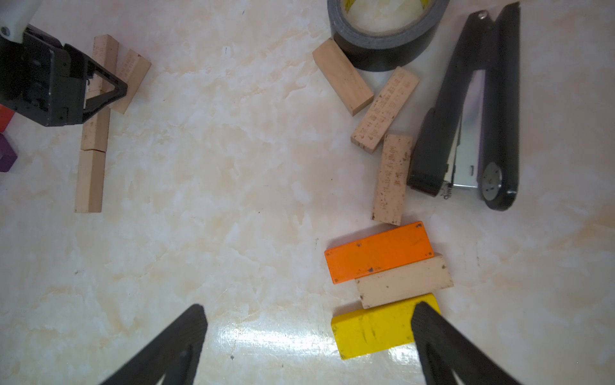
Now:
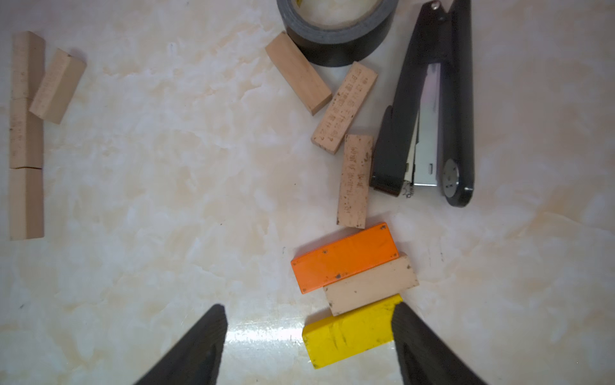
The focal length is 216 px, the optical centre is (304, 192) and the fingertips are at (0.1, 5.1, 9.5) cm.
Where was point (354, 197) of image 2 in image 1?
[390, 194]
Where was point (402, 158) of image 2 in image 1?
[442, 158]
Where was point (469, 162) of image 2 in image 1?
[513, 165]
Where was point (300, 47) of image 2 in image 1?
[346, 52]
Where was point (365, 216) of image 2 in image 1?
[401, 213]
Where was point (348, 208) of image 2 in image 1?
[385, 204]
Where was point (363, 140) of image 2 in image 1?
[402, 140]
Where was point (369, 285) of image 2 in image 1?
[401, 281]
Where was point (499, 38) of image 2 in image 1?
[548, 47]
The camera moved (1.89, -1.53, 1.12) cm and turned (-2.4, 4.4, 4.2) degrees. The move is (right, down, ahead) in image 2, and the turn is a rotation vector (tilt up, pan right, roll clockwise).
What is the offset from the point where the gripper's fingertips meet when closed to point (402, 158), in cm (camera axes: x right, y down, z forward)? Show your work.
Same point in image 1: (442, 158)
Lens distortion: small
With the camera's turn undone = (442, 158) rotated by (2.4, -4.4, -4.2) degrees = (418, 141)
Disparity in y = 141 - 158 = -17 px
Pixels from centre = 141 - 192 = -51 px
Depth = (focal length * move down - pixels from centre * move ahead) / disparity = (216 * (-1.53) - (-51) * 1.12) / (-17) = (-330.48 - (-57.12)) / (-17) = -273.36 / (-17) = 16.1 cm
Right of the camera = (x - centre x) * depth / focal length = (402 - 304) * 16.1 / 216 = 7.3 cm
Down from the camera = (y - centre y) * depth / focal length = (158 - 192) * 16.1 / 216 = -2.5 cm
Offset = (right, down, depth) - fingertips = (7.3, -2.5, 16.1) - (0.1, 5.1, 9.5) = (7.2, -7.6, 6.6) cm
Is that point where the fingertips would close? no
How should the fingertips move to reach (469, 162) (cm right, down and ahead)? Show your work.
Same point in image 1: (513, 165)
Lens distortion: small
With the camera's turn undone = (513, 165) rotated by (2.4, -4.4, -4.2) degrees = (482, 144)
Disparity in y = 144 - 162 = -18 px
Pixels from centre = 144 - 192 = -48 px
Depth = (focal length * move down - pixels from centre * move ahead) / disparity = (216 * (-1.53) - (-48) * 1.12) / (-18) = (-330.48 - (-53.76)) / (-18) = -276.72 / (-18) = 15.4 cm
Right of the camera = (x - centre x) * depth / focal length = (469 - 304) * 15.4 / 216 = 11.8 cm
Down from the camera = (y - centre y) * depth / focal length = (162 - 192) * 15.4 / 216 = -2.1 cm
Offset = (right, down, depth) - fingertips = (11.8, -2.1, 15.4) - (0.1, 5.1, 9.5) = (11.7, -7.2, 5.9) cm
Is that point where the fingertips would close? no
